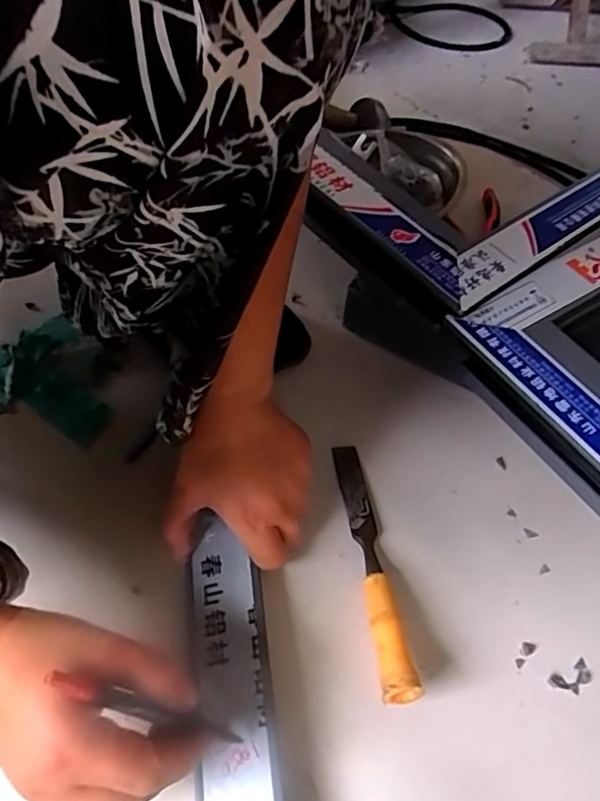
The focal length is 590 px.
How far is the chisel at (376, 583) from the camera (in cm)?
43.2
